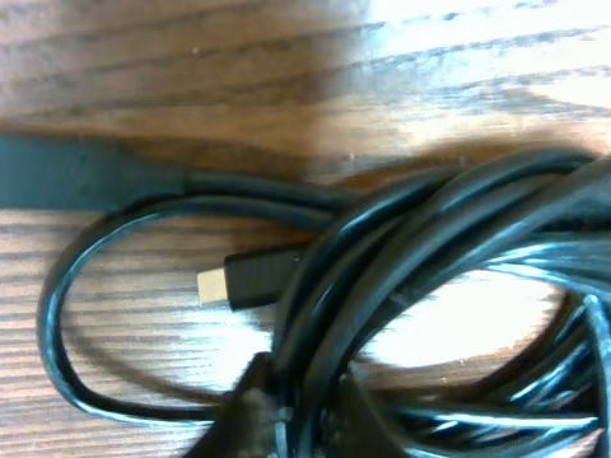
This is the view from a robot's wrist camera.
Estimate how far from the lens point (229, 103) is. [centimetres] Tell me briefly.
The estimated depth of point (229, 103) from the camera is 8.2 centimetres.
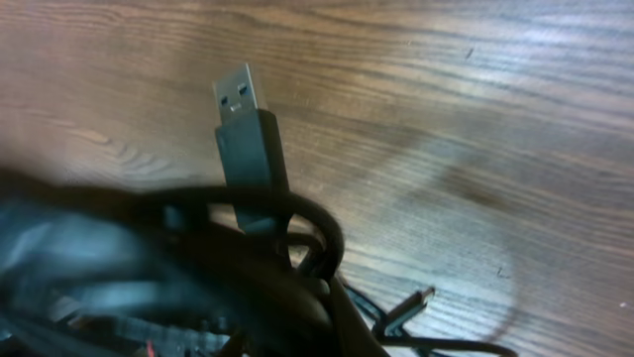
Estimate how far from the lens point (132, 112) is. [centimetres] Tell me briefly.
The estimated depth of point (132, 112) from the camera is 38.8 centimetres.
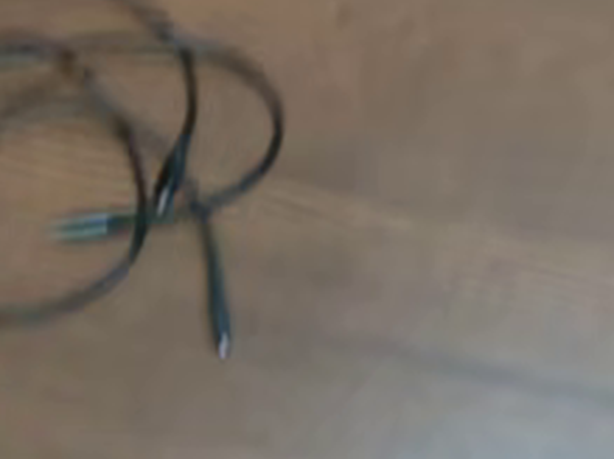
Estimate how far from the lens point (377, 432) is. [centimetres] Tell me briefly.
The estimated depth of point (377, 432) from the camera is 39.9 centimetres.
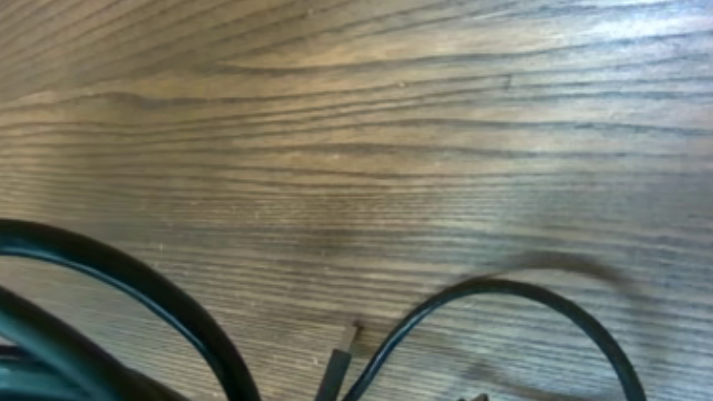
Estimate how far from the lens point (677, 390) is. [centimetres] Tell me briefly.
The estimated depth of point (677, 390) from the camera is 21.1 centimetres.
